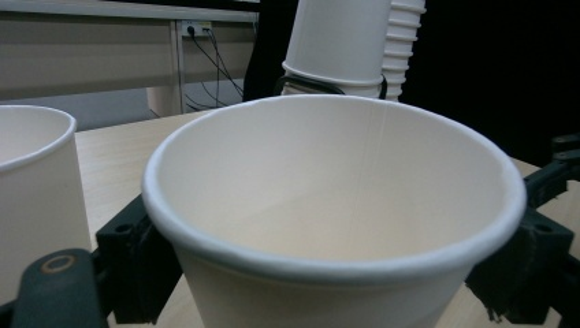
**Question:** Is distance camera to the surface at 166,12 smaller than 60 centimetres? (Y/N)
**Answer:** N

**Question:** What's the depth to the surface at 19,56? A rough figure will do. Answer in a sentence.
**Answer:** I'd estimate 117 centimetres.

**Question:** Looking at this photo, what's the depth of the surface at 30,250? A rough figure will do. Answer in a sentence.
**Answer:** That's 16 centimetres.

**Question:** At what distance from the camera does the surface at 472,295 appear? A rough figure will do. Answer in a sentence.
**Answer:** It's 22 centimetres away.

